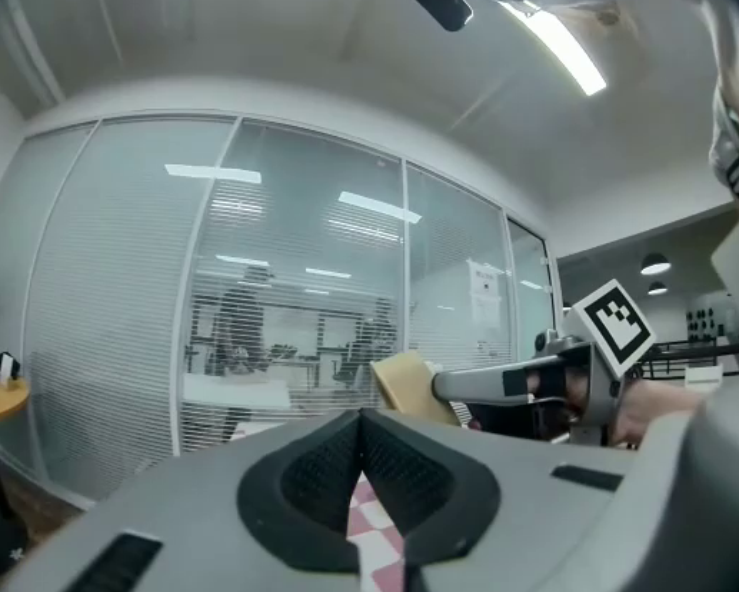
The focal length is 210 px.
(1) What is the depth value of the surface at [310, 139] (cm)?
Solution: 112.0
(2) What is the depth value of the surface at [498, 183] (cm)?
Solution: 183.7
(3) What is the depth value of the surface at [313, 105] (cm)?
Solution: 116.6
(4) What is the depth value of the surface at [232, 170] (cm)?
Solution: 90.6
(5) What is the depth value of the surface at [318, 266] (cm)?
Solution: 101.7
(6) What is the depth value of the surface at [422, 236] (cm)?
Solution: 130.6
(7) Estimate the camera's range to the surface at [512, 312]. In cm, please.
Solution: 157.8
(8) How far is it from the surface at [310, 139] over to the surface at [512, 312] (cm)?
Solution: 190.8
